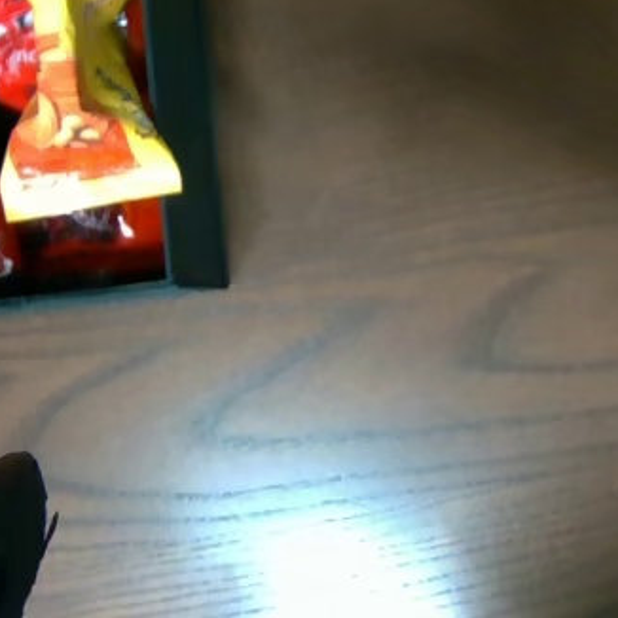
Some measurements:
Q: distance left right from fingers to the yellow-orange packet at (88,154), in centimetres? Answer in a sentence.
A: Measured left/right from the fingertips, the yellow-orange packet at (88,154) sits 8.6 cm to the left.
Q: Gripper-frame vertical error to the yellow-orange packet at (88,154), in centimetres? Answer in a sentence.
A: The up/down offset of the yellow-orange packet at (88,154) from the tool axis, in the end effector's frame, is 2.1 cm up.
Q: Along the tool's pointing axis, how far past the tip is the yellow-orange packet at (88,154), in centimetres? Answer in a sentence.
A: Measured along the approach axis, the fingertips are short of the yellow-orange packet at (88,154) by 13.7 cm.
